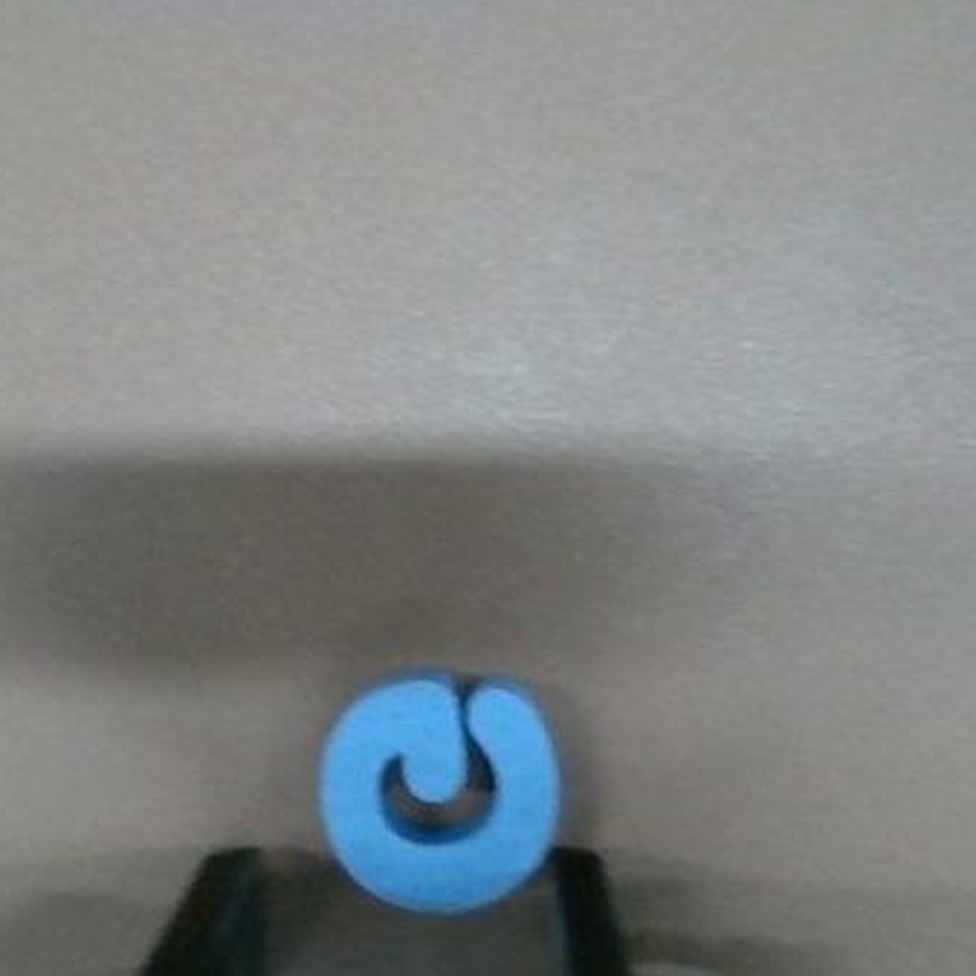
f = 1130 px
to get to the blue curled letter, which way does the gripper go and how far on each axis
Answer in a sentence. The move is 0.1 inches right, 1.3 inches up and 0.6 inches back.
